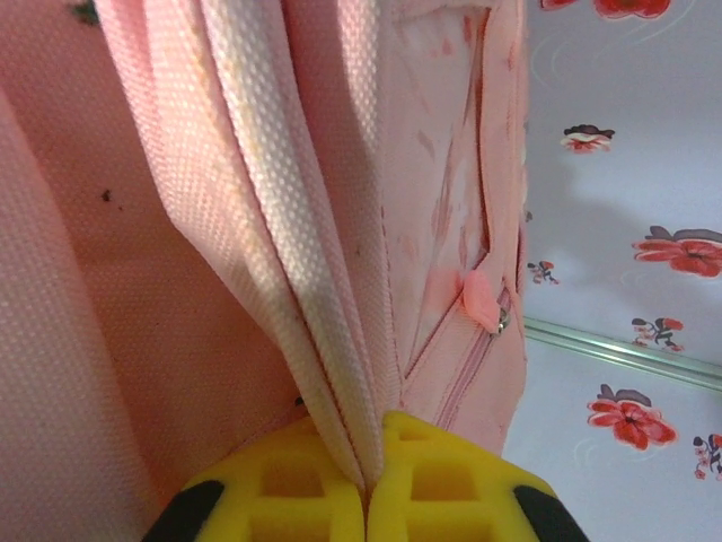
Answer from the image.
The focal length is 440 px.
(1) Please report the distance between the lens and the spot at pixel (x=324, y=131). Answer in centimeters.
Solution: 6.4 centimeters from the camera.
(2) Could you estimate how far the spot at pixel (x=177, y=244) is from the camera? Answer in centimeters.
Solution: Depth: 7.3 centimeters.
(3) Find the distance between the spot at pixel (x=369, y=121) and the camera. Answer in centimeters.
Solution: It's 6.5 centimeters away.
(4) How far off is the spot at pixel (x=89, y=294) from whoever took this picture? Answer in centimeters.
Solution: Estimated at 6.7 centimeters.
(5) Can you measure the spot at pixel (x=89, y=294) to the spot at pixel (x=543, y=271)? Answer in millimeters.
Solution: Close to 647 millimeters.
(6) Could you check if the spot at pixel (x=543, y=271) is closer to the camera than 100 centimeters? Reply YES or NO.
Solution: YES
